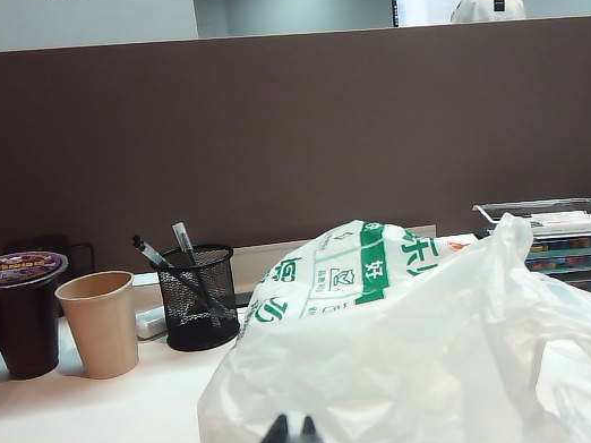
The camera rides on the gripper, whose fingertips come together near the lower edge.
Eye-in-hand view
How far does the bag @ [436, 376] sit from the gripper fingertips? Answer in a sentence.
The straight-line distance between the gripper tips and the bag @ [436, 376] is 10.0 inches.
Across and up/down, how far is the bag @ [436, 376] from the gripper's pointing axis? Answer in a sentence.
To center the bag @ [436, 376] on the tool axis, the gripper moves 2.6 inches to the right and 6.5 inches down.
